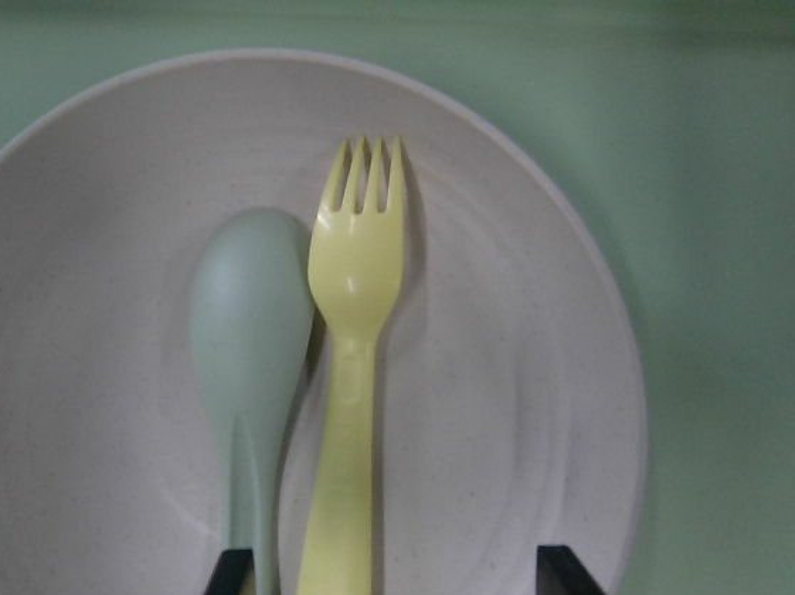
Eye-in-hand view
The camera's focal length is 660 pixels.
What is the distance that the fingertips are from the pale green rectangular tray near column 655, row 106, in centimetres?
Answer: 15.1
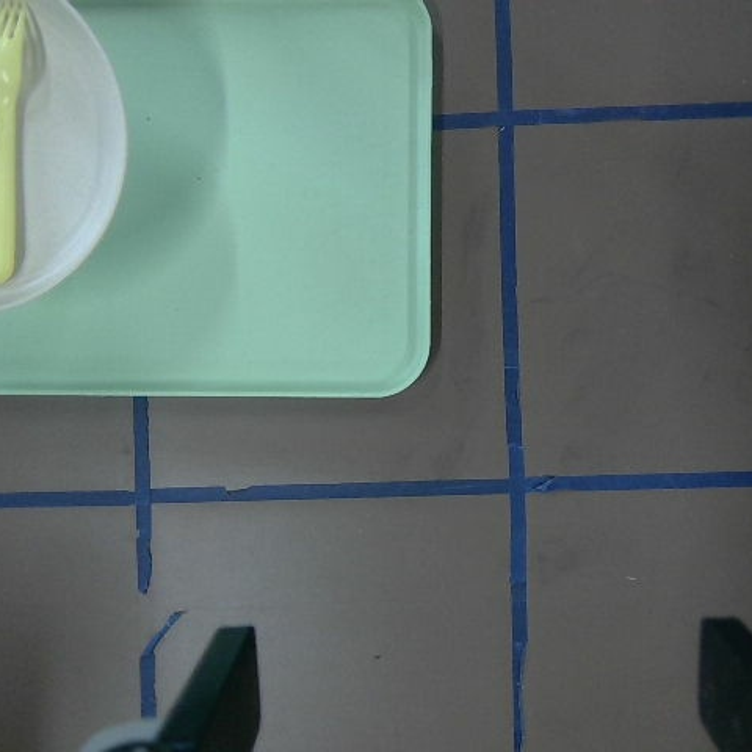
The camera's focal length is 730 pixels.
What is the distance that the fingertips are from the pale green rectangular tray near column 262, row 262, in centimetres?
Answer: 35.6
